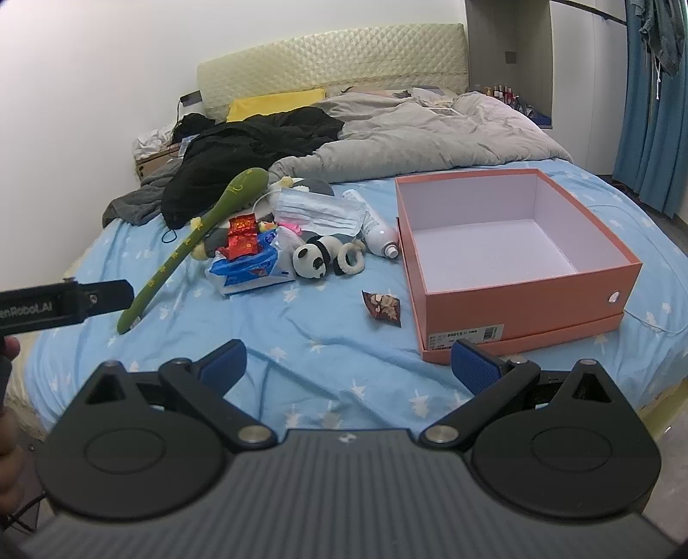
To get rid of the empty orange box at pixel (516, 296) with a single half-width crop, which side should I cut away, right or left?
Right.
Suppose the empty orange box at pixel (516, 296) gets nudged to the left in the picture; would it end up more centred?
Yes.
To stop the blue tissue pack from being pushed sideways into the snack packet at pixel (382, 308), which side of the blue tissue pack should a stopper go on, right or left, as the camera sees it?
Right.
